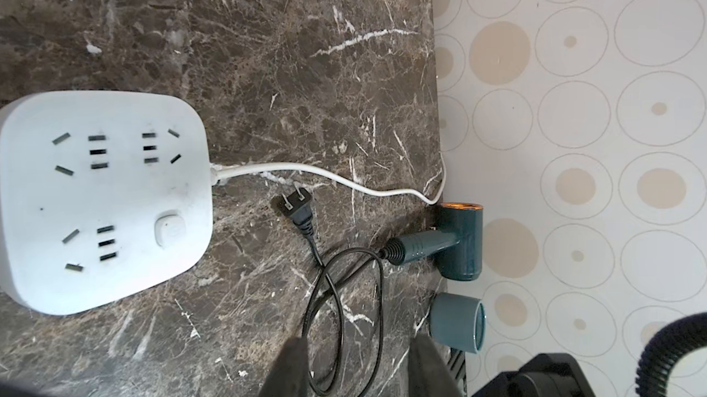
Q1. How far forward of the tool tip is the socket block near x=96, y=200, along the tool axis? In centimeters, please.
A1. Roughly 8.4 centimeters ahead of the tips.

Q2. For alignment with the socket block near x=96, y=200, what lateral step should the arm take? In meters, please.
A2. Roughly 0.124 meters to the left.

